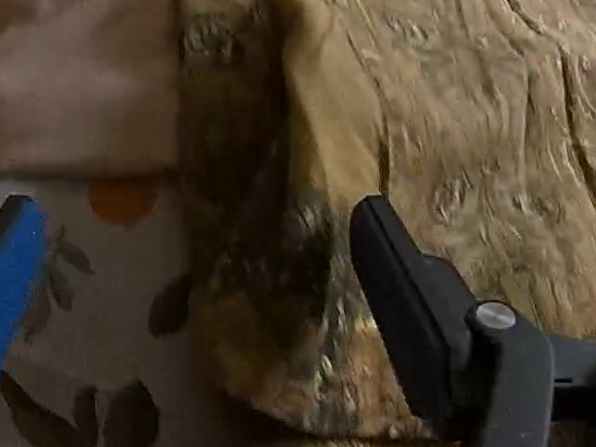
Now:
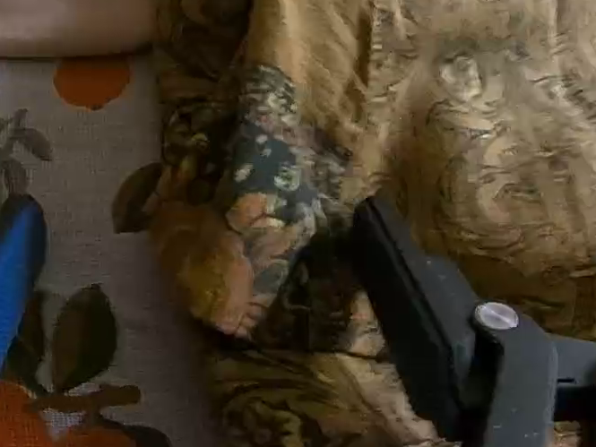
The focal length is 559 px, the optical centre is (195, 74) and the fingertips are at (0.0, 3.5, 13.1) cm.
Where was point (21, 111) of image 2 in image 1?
[61, 228]
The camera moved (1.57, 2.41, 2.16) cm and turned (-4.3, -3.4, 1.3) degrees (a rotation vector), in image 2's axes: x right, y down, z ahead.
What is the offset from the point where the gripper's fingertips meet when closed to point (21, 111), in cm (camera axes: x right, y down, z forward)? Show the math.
Same point in image 1: (61, 228)
Lens distortion: small
With the camera's turn undone = (61, 228) rotated by (4.3, 3.4, -1.3) degrees = (101, 185)
Parallax in x = 101 - 21 = 80 px
Pixels from centre = 101 - 195 = -94 px
Depth = (focal length * move right - pixels from centre * move ahead) / parallax = (559 * 1.57 - (-94) * 2.16) / 80 = (877.63 - (-203.04)) / 80 = 1080.67 / 80 = 13.5 cm
Right of the camera = (x - centre x) * depth / focal length = (21 - 195) * 13.5 / 559 = -4.2 cm
Down from the camera = (y - centre y) * depth / focal length = (111 - 74) * 13.5 / 559 = 0.9 cm
Offset = (right, down, depth) - fingertips = (-4.2, 0.9, 13.5) - (0.0, 3.5, 13.1) = (-4.2, -2.6, 0.4) cm
Between the fingers? no
